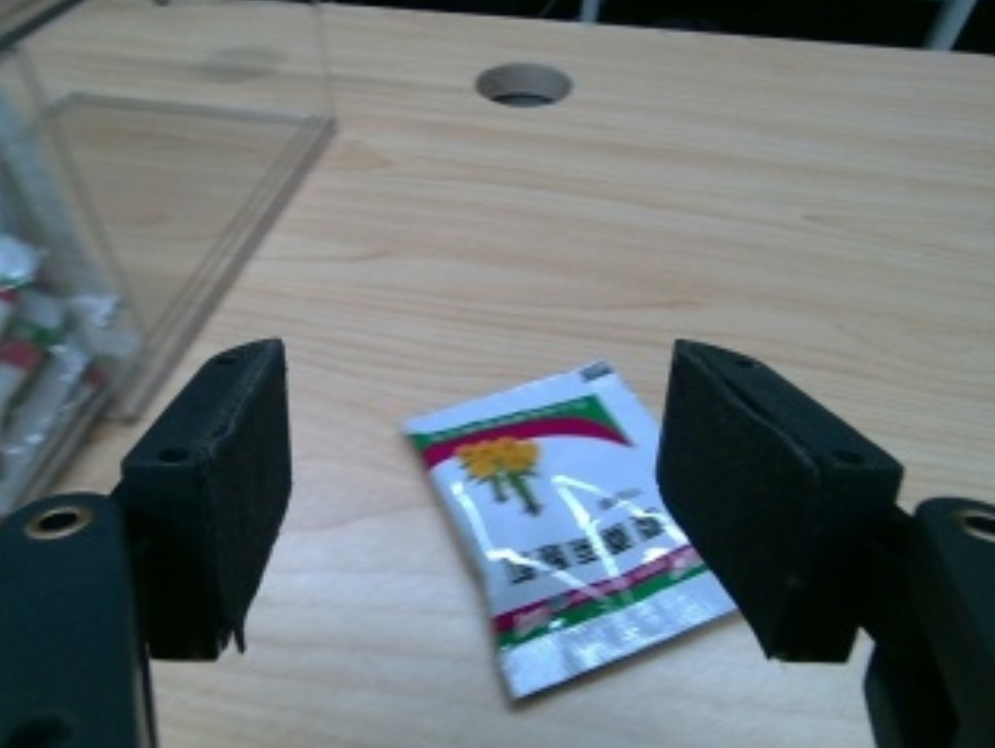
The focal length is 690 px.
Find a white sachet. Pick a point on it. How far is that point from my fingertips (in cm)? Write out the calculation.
Where the fingertips would meet: pixel (474, 407), depth ≈ 11.2 cm
White sachet: pixel (565, 518), depth ≈ 17.5 cm
Ahead = object depth − fingertip depth = 17.5 − 11.2 = 6.3 cm
Right of the fingertips ≈ 2.8 cm
Down from the fingertips ≈ 3.2 cm
Straight-line distance = √(ahead² + right² + down²) = √(6.3² + 2.8² + 3.2²) = 7.6 cm
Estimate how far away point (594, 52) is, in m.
0.378
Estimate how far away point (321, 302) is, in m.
0.245
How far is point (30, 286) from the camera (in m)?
0.174
